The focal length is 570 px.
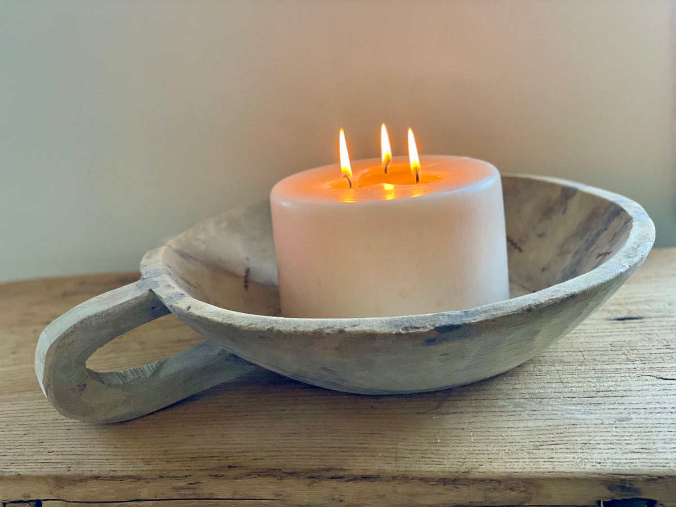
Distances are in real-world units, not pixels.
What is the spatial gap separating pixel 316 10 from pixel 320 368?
399mm

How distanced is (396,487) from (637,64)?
1.58 ft

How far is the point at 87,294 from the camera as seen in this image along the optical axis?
2.02ft

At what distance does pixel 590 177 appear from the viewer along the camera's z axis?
2.00 ft

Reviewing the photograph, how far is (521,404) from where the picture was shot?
37 cm

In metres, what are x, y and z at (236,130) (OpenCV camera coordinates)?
(-0.11, -0.13, 0.61)

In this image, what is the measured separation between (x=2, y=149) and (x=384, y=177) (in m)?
0.45

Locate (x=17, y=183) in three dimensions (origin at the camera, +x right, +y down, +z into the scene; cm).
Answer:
(-37, -8, 65)

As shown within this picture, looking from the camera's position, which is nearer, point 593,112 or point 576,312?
point 576,312

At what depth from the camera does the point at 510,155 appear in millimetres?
609

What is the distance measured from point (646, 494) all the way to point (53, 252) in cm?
64

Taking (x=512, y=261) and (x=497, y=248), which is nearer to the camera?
(x=497, y=248)

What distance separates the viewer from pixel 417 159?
0.43 metres

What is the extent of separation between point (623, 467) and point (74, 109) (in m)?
0.60

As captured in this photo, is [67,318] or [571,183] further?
[571,183]

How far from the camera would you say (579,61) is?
569mm

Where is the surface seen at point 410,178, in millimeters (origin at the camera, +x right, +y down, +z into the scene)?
(58, -59, 447)

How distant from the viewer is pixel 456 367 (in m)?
0.32

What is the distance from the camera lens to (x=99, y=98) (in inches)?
24.1

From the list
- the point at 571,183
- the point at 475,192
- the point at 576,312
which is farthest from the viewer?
the point at 571,183

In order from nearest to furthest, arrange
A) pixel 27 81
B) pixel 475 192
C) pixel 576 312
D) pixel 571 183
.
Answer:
1. pixel 576 312
2. pixel 475 192
3. pixel 571 183
4. pixel 27 81

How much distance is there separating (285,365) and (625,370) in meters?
0.24

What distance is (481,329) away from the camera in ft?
0.94
